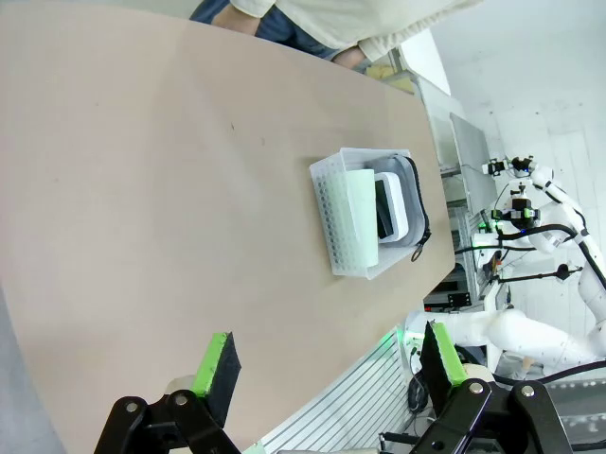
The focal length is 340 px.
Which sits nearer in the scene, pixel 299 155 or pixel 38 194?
pixel 38 194

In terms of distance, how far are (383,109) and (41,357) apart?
866mm

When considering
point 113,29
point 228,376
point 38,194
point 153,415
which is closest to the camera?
point 153,415

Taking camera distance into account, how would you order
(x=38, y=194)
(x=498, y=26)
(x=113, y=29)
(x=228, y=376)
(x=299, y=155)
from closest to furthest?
(x=228, y=376), (x=38, y=194), (x=113, y=29), (x=299, y=155), (x=498, y=26)

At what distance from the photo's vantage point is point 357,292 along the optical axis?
636 mm

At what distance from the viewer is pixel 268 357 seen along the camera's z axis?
453 millimetres

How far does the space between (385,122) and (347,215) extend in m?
0.417

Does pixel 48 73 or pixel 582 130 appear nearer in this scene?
pixel 48 73

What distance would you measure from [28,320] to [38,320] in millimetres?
10

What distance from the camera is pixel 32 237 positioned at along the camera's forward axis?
24.5cm

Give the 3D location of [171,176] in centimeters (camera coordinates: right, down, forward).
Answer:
(-16.0, -8.0, 37.1)

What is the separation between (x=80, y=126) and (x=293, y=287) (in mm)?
360

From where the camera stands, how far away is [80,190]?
0.287 m

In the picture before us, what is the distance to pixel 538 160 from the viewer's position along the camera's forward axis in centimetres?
237.5

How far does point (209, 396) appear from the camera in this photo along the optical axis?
9.8 centimetres

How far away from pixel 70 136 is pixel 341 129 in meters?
0.503

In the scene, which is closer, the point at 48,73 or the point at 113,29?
the point at 48,73

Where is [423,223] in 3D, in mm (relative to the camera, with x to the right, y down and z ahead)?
(233, -43, 671)

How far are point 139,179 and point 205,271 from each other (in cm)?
13.4

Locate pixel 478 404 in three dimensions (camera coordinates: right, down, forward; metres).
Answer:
(0.048, 0.046, 0.083)

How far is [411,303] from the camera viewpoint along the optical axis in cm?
81.3

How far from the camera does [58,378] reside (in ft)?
0.804

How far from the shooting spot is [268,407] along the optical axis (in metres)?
0.441
